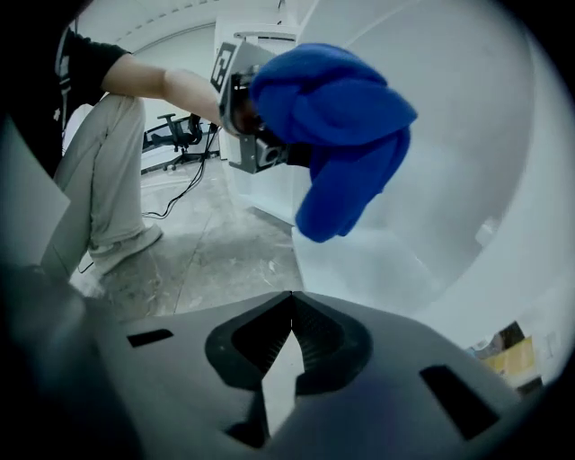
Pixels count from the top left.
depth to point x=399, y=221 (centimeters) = 23.4
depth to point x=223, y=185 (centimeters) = 73.7
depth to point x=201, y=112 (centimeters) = 15.4
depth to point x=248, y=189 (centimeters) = 44.0
